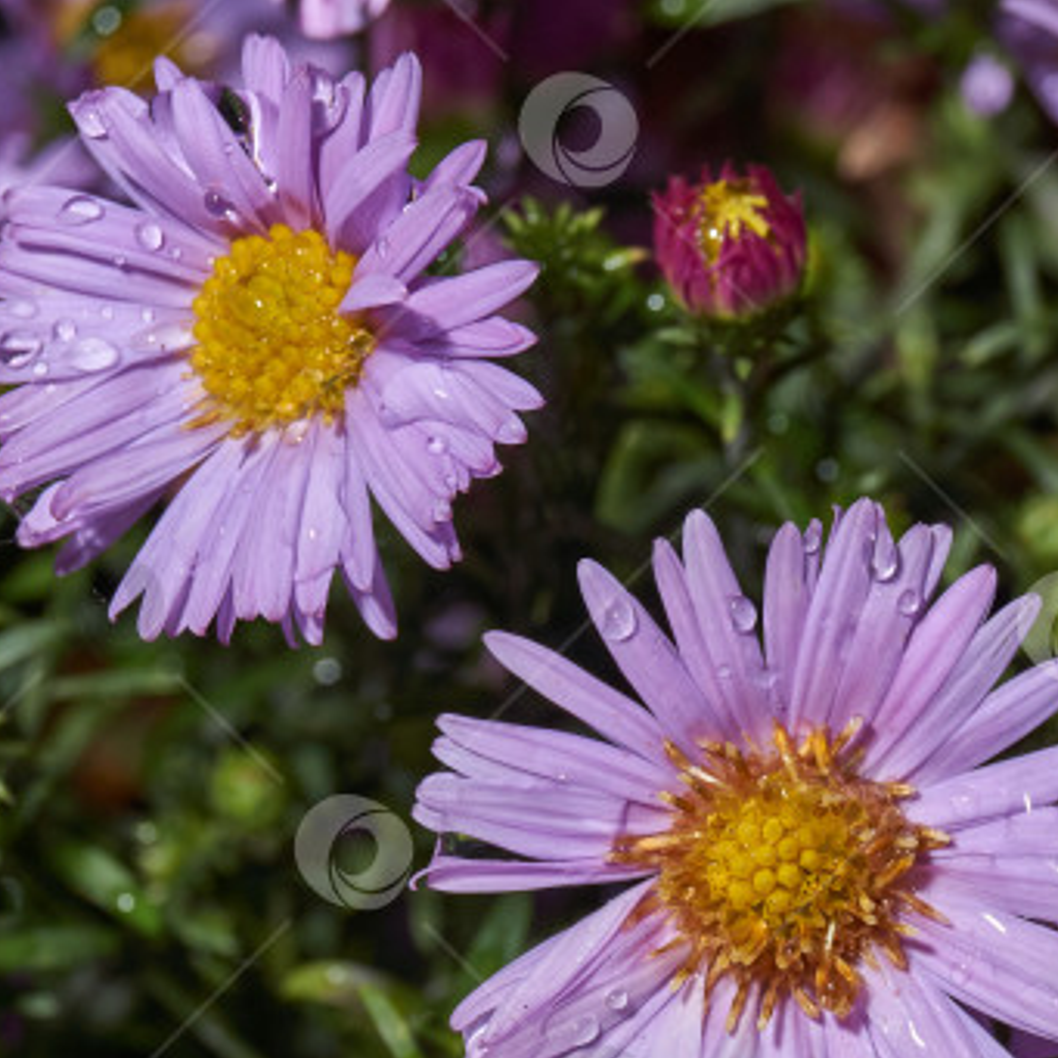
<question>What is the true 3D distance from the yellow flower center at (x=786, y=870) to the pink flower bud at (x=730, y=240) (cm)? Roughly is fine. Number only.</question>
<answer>3</answer>
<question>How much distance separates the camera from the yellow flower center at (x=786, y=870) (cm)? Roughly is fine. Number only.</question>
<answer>17</answer>
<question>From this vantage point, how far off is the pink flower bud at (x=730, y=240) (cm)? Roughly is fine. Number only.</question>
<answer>18</answer>
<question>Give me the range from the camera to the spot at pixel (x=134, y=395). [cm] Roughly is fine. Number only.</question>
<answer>18</answer>
